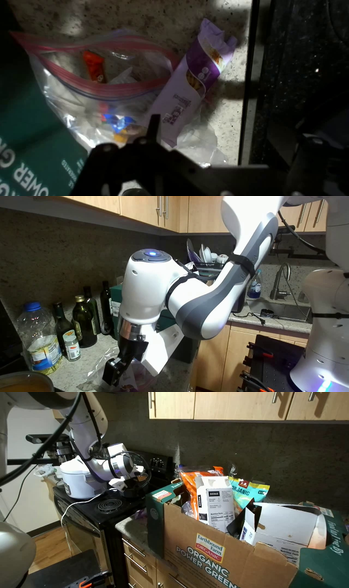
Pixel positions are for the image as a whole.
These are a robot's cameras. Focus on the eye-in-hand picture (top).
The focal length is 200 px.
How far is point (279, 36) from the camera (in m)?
0.197
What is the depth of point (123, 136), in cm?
34.2
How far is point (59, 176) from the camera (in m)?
0.313
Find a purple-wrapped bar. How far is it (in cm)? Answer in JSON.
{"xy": [182, 95], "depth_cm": 23.8}
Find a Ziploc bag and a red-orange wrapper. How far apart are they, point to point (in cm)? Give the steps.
Ziploc bag: at (100, 91), depth ≈ 28.7 cm
Red-orange wrapper: at (93, 65), depth ≈ 27.0 cm
Offset in the image plane ≈ 3.4 cm
Depth offset = 28.7 - 27.0 = 1.7 cm
Distance = √(offset in the image plane² + depth offset²) = √(3.4² + 1.7²) = 3.8 cm
